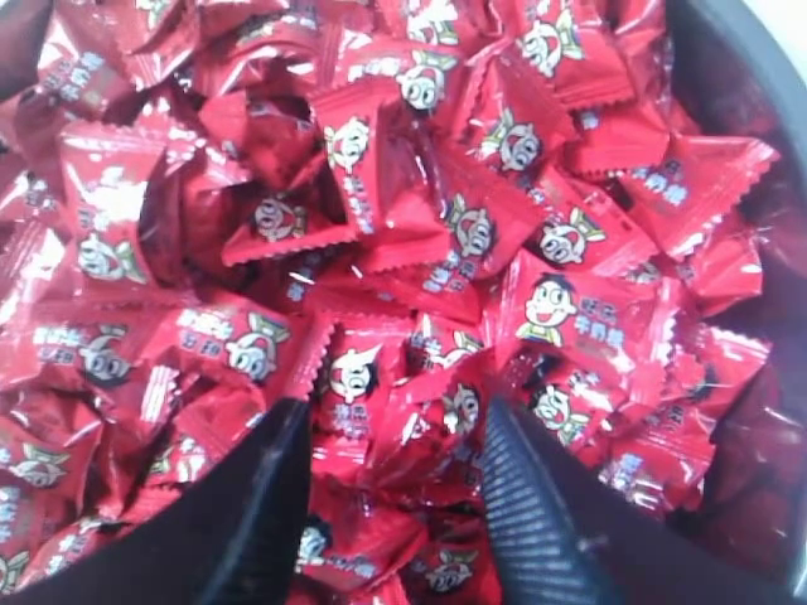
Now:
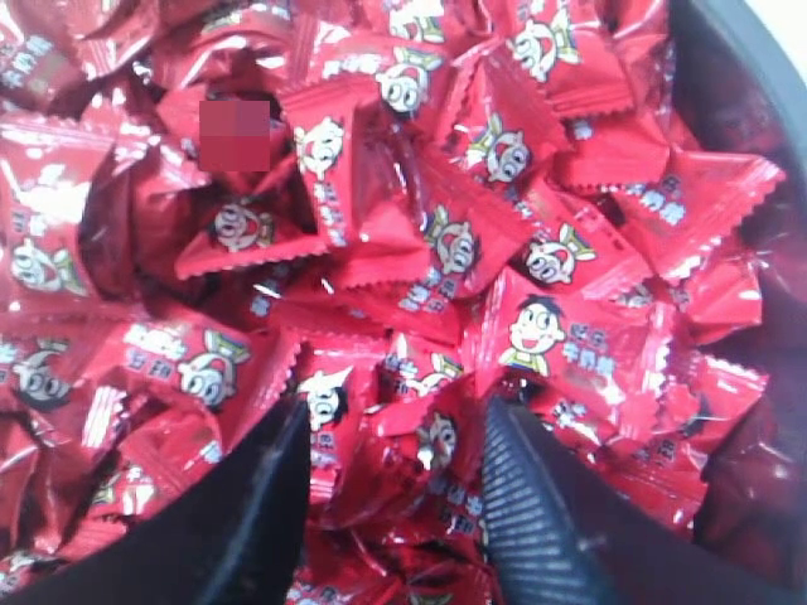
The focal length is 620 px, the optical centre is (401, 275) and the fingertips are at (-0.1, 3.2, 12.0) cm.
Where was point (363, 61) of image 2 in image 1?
[384, 64]
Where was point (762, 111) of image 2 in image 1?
[757, 97]
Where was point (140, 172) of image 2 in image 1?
[189, 171]
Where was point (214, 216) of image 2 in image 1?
[255, 209]
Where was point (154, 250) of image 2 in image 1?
[202, 241]
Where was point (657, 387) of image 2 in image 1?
[665, 356]
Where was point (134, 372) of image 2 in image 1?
[187, 351]
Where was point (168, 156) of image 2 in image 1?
[212, 157]
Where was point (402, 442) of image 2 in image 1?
[429, 409]
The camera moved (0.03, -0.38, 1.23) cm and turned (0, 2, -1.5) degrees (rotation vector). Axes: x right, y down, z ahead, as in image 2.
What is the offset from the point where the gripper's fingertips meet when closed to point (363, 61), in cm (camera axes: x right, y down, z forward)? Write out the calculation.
Same point in image 1: (384, 64)
Lens distortion: small
With the camera's turn undone = (384, 64) rotated by (0, -2, 1.5) degrees = (368, 63)
Parallax in x = 368 - 363 = 5 px, too small to triangulate
Estimated depth: about 13.2 cm
Right of the camera = (x - centre x) * depth / focal length = (363 - 401) * 13.2 / 620 = -0.8 cm
Down from the camera = (y - centre y) * depth / focal length = (61 - 275) * 13.2 / 620 = -4.6 cm
From the fingertips = (right, down, depth) - fingertips = (-0.8, -4.6, 13.2) - (-0.1, 3.2, 12.0) = (-0.7, -7.8, 1.2) cm
Between the fingers? no
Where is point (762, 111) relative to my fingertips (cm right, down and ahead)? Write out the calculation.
Same point in image 1: (757, 97)
Lens distortion: small
With the camera's turn undone = (757, 97) rotated by (0, -2, 1.5) degrees = (733, 109)
Parallax in x = 733 - 762 = -29 px
Pixels from centre = 733 - 401 = 332 px
Depth = (focal length * move right - pixels from centre * move ahead) / parallax = (620 * 0.03 - 332 * 1.23) / (-29) = (18.6 - 408.36) / (-29) = -389.76 / (-29) = 13.4 cm
Right of the camera = (x - centre x) * depth / focal length = (762 - 401) * 13.4 / 620 = 7.8 cm
Down from the camera = (y - centre y) * depth / focal length = (111 - 275) * 13.4 / 620 = -3.5 cm
From the fingertips = (right, down, depth) - fingertips = (7.8, -3.5, 13.4) - (-0.1, 3.2, 12.0) = (7.9, -6.7, 1.4) cm
Between the fingers? no
